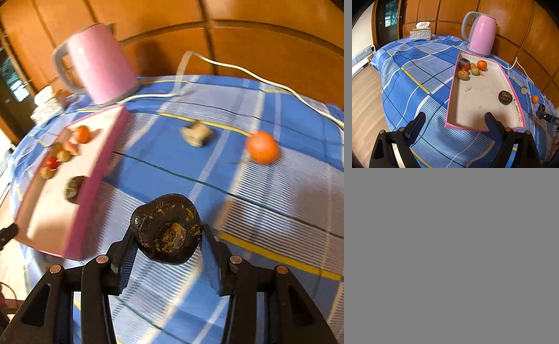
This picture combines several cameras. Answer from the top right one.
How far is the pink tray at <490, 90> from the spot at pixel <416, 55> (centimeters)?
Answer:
Roughly 32.8 centimetres.
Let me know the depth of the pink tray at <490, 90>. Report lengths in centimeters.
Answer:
Roughly 21.8 centimetres.
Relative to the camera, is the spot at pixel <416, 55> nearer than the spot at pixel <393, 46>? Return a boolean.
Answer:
True
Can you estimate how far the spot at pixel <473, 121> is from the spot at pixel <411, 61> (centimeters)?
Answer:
Roughly 28.4 centimetres.
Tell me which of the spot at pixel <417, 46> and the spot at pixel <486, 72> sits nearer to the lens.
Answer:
The spot at pixel <486, 72>.
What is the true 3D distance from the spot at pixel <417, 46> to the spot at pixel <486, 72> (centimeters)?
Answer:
Roughly 40.6 centimetres.
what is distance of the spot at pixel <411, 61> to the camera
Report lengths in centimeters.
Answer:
Roughly 25.6 centimetres.
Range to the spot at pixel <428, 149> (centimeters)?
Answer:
Roughly 14.1 centimetres.
